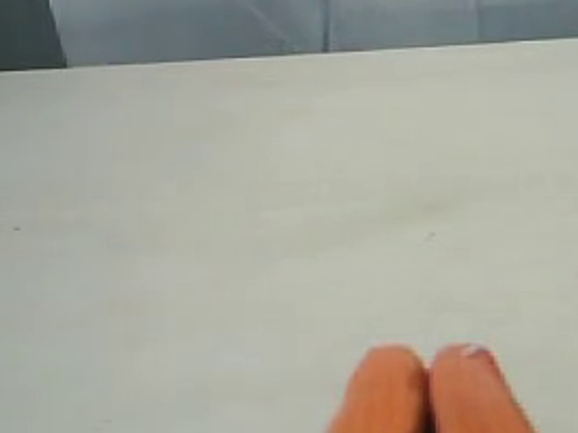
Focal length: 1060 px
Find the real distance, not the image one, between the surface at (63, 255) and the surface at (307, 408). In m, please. 0.173m.
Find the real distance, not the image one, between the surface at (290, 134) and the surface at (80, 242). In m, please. 0.136m.
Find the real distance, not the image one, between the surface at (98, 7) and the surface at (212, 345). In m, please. 0.373m.
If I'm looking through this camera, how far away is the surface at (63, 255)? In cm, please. 52.4cm.
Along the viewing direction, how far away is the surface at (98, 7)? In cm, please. 74.7cm.
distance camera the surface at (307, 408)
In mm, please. 405mm.
